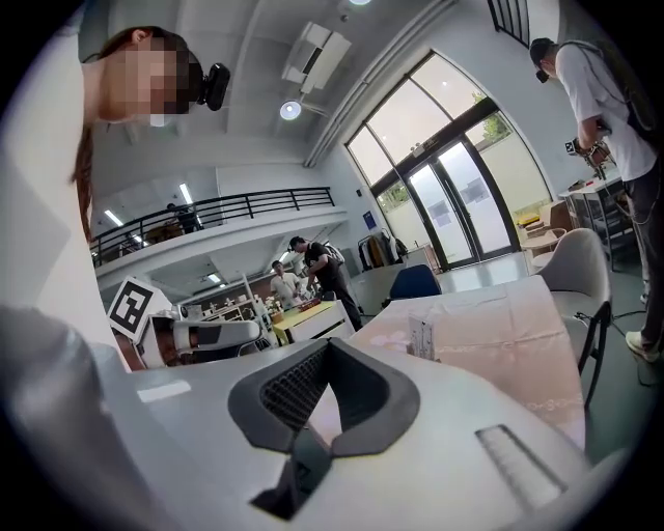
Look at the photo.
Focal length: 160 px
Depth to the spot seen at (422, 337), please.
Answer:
0.9 ft
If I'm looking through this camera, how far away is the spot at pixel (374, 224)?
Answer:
13.4 ft
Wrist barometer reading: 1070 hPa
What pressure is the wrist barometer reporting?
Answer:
1070 hPa
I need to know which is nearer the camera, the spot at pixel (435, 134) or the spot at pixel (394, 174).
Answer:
the spot at pixel (435, 134)
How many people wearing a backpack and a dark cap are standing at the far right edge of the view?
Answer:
There is one person like that at the far right.
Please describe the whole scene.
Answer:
This is a fisheye view of a bright, high-ceilinged room with a balcony behind a dark railing and tall glass doors. A table with a pale pink cloth stands in front of the gripper, with chairs around it. Several people are in the room, including one close by on the left with a device strapped to their head and others working farther back.
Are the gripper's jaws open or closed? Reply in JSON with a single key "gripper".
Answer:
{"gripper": "open"}
